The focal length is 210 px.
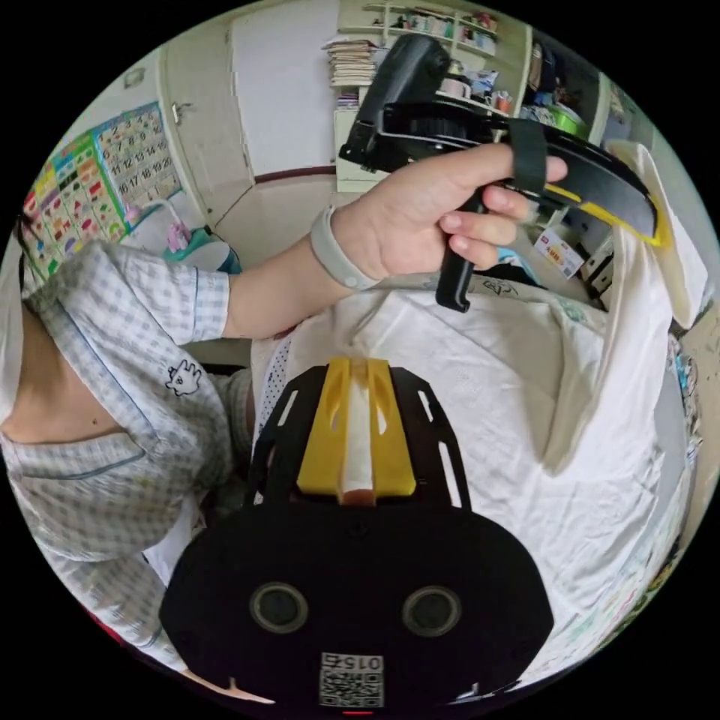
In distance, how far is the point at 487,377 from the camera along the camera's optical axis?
0.230 metres

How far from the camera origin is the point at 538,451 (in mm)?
192

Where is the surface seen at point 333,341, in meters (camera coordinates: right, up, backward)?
(-0.033, 0.029, -0.236)

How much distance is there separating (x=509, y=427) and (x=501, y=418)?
0.015 m

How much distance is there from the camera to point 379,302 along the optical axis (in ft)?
0.856

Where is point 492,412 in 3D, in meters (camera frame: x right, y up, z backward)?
(0.149, -0.052, -0.214)

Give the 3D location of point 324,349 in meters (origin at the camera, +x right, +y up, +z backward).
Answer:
(-0.042, 0.019, -0.231)

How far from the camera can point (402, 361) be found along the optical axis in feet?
0.762

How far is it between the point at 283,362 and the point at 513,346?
292 mm

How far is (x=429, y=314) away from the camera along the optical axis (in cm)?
25.6

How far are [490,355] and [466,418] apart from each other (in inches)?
3.46

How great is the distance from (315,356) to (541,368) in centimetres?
29.9

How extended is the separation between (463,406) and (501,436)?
59 mm

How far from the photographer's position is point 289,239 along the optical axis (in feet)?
3.938

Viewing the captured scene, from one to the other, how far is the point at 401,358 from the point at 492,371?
0.117m

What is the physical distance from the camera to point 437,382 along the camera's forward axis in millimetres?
226

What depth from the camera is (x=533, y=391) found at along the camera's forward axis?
0.222 metres

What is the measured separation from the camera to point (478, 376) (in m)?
0.231
